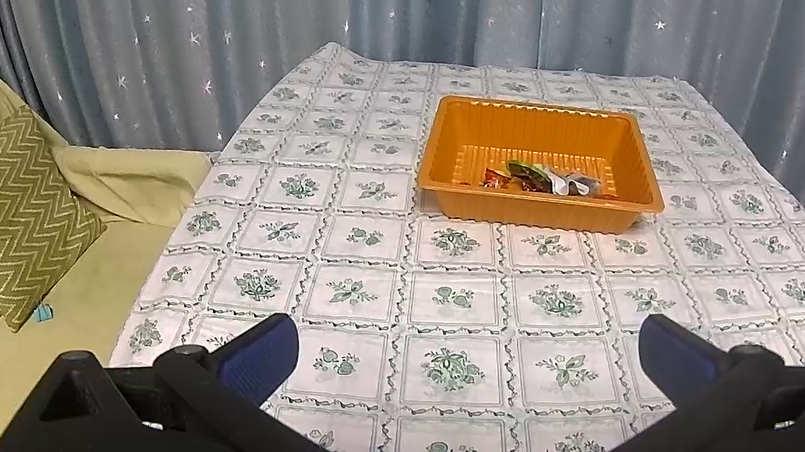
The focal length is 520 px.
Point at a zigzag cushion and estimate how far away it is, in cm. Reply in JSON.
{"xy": [23, 202], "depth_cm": 80.4}
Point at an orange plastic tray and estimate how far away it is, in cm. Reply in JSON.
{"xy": [476, 133], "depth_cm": 72.8}
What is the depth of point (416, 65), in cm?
100.4
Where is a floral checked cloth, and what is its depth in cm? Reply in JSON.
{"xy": [449, 337], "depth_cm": 46.4}
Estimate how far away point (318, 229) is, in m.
0.58
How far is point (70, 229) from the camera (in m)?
0.93
